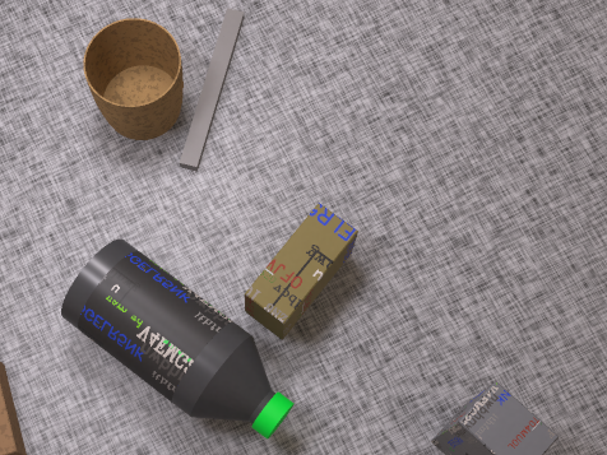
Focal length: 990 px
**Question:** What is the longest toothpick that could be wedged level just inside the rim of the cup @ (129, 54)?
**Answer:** ~6.6 cm.

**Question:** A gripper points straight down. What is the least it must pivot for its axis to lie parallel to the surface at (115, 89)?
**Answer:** ~89 degrees.

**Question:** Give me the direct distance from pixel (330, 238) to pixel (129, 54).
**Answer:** ~21.6 cm.

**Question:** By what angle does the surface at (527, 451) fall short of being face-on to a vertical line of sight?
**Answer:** ~0 degrees.

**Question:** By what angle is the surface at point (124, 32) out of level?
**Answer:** ~89 degrees.

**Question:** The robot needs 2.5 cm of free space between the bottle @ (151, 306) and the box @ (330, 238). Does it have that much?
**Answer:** No.

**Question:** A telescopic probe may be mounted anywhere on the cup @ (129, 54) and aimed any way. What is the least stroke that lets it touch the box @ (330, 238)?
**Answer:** ~12.9 cm.

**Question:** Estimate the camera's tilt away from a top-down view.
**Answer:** ~19 degrees.

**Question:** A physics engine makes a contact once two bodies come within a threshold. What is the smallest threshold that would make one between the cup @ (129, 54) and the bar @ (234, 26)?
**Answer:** ~1.1 cm.

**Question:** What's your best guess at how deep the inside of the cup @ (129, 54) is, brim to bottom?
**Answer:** ~6.0 cm.

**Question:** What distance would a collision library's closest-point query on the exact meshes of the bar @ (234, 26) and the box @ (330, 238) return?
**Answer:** ~9.6 cm.

